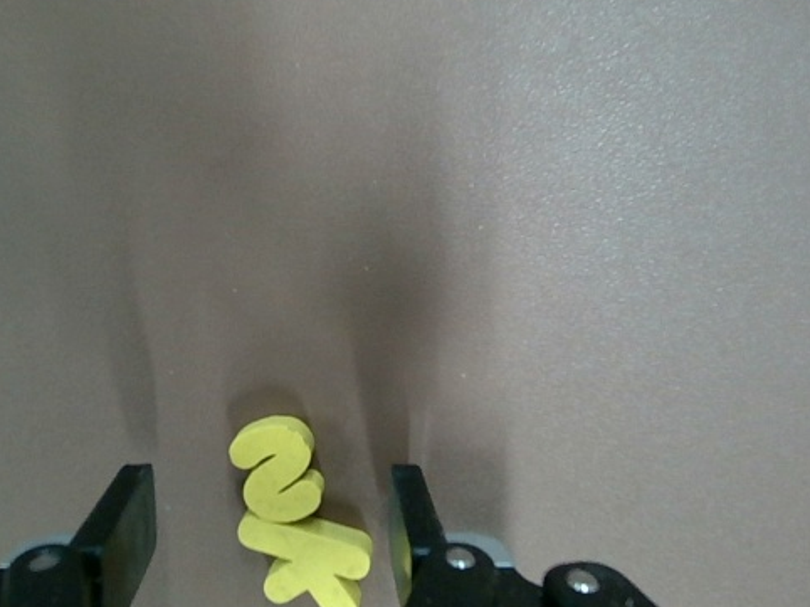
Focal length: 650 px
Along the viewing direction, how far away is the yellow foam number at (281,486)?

Seen from the camera, the yellow foam number at (281,486) lies at a depth of 15.7 cm.

